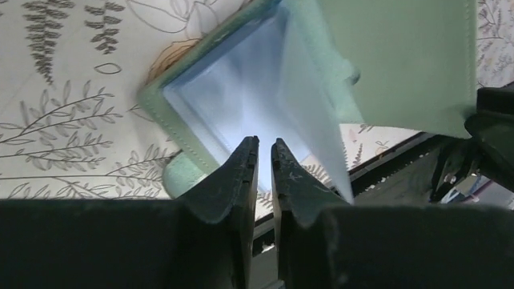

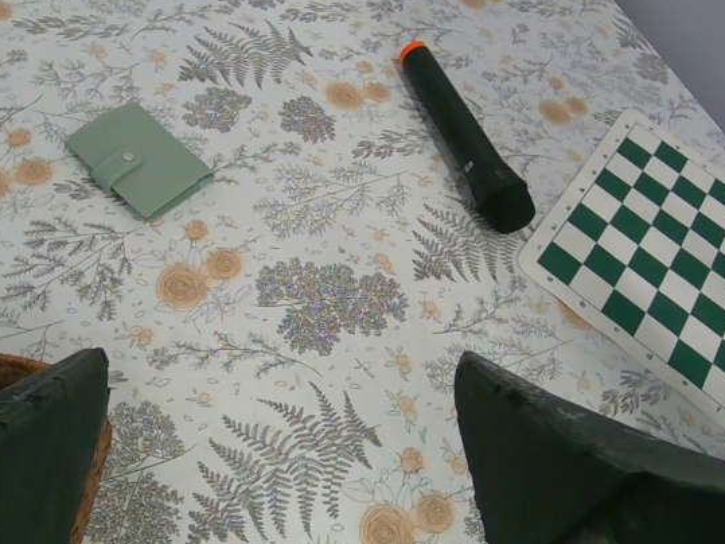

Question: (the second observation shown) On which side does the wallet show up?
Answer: left

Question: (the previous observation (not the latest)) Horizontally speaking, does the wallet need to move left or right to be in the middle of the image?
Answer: left

